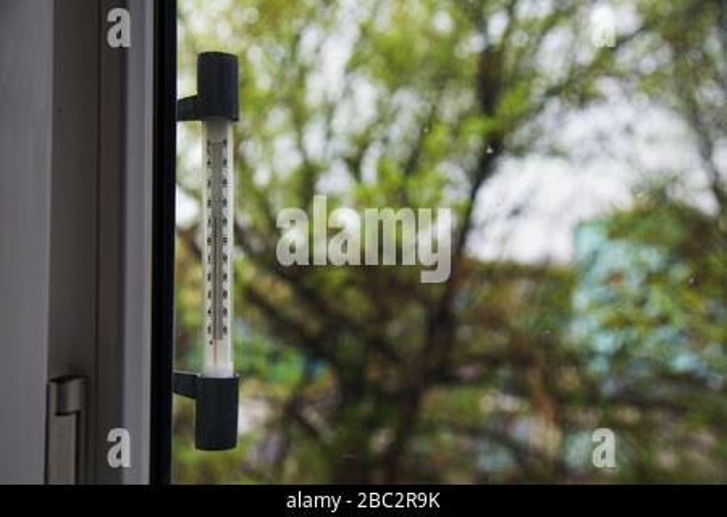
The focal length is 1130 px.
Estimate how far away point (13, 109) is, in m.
0.564
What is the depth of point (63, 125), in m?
0.601
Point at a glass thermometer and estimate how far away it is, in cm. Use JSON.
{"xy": [218, 247], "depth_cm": 62.7}
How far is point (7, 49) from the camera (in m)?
0.562
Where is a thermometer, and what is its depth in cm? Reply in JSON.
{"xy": [215, 252], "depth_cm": 62.7}
